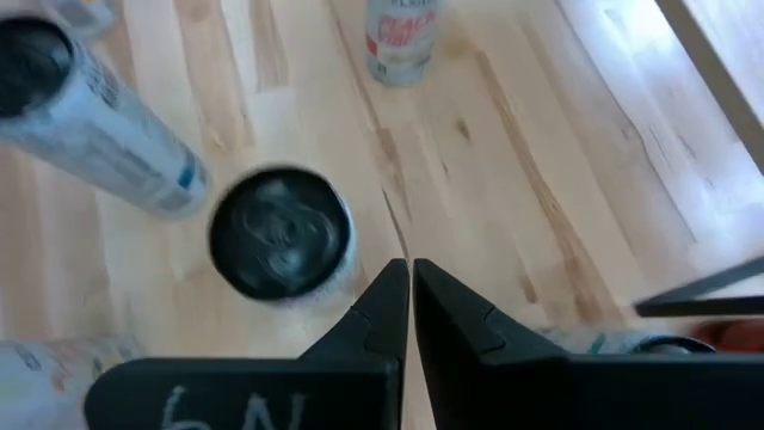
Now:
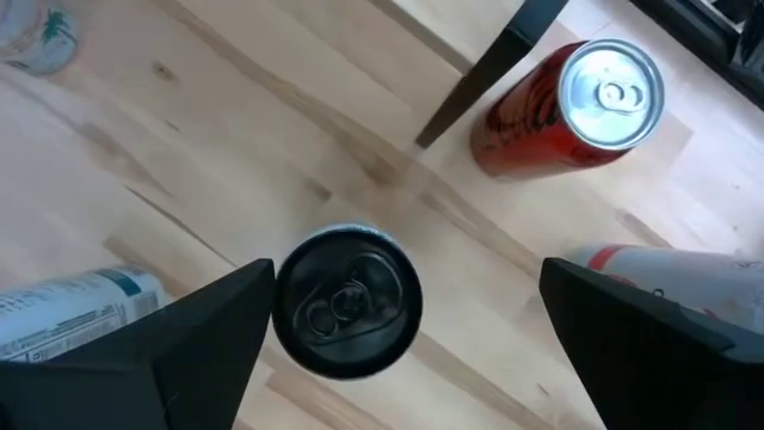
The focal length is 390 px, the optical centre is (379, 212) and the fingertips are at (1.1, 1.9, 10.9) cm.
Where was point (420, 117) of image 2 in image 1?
[649, 288]
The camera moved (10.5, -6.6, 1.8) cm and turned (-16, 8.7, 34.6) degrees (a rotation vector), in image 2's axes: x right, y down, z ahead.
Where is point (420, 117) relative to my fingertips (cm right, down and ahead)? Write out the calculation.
Same point in image 1: (649, 288)
Lens distortion: small
With the camera's turn undone = (649, 288) rotated by (16, -8.7, -34.6) degrees = (545, 41)
Shift in x = 545 - 420 = 125 px
Pixels from centre = 545 - 379 = 166 px
Depth = (focal length · move right - pixels from centre · move ahead) / shift = (390 · 10.5 - 166 · 1.8) / 125 = (4095 - 298.8) / 125 = 3796.2 / 125 = 30.4 cm
Right of the camera = (x - centre x) · depth / focal length = (420 - 379) · 30.4 / 390 = 3.2 cm
Down from the camera = (y - centre y) · depth / focal length = (117 - 212) · 30.4 / 390 = -7.4 cm
From the fingertips = (right, down, depth) - fingertips = (3.2, -7.4, 30.4) - (1.1, 1.9, 10.9) = (2.1, -9.3, 19.5) cm
Between the fingers? no
